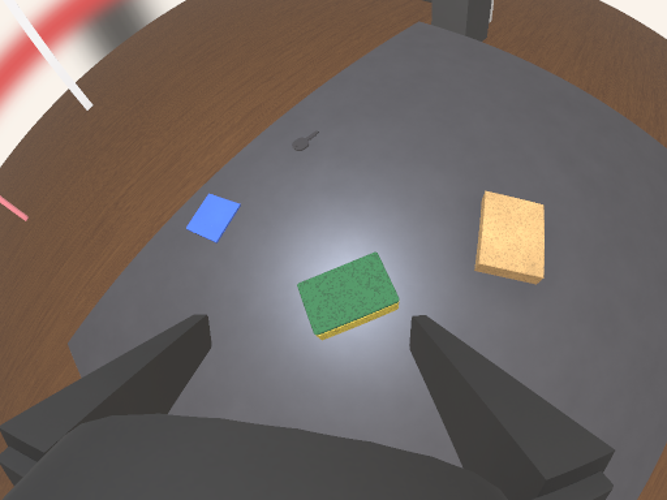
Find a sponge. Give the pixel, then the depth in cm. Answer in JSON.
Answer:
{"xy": [348, 296], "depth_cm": 34.0}

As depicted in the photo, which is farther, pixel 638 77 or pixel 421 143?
pixel 638 77

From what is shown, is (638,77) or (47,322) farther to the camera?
(638,77)

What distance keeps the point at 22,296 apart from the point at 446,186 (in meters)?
2.319

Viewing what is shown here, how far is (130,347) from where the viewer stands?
393 mm

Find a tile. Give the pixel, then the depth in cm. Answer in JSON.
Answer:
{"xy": [212, 218], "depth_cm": 45.9}

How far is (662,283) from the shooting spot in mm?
296

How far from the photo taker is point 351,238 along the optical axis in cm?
41.1

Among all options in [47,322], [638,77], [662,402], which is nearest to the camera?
[662,402]

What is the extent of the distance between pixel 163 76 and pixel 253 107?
1170 mm

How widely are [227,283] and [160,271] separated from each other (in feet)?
0.407

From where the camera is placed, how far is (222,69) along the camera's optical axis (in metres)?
1.827

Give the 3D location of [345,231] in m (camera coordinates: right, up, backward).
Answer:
(0.016, 0.025, -0.417)

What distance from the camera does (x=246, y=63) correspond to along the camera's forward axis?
1.802 metres

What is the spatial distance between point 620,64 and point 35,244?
4311 millimetres

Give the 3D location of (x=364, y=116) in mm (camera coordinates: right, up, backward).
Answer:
(52, 225, -507)

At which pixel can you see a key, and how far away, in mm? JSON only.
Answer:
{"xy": [302, 142], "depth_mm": 496}

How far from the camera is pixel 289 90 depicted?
61.63 inches

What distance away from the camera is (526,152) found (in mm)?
427

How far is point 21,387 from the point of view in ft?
3.463

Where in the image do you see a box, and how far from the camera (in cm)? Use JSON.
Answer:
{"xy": [511, 238], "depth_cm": 34.9}
